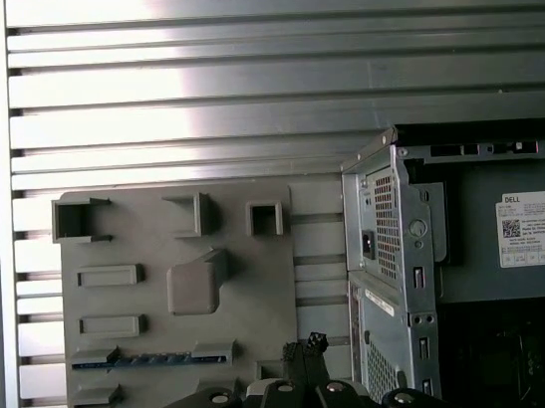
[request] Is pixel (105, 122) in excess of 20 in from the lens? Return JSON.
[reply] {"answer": false}
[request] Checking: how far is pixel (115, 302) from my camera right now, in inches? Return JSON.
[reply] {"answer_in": 14.5}
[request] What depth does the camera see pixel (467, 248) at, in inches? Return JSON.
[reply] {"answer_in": 8.8}
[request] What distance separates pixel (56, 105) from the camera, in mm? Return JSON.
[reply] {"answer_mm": 385}
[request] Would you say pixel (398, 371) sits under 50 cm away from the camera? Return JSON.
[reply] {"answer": true}
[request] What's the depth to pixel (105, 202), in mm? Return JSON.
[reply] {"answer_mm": 368}
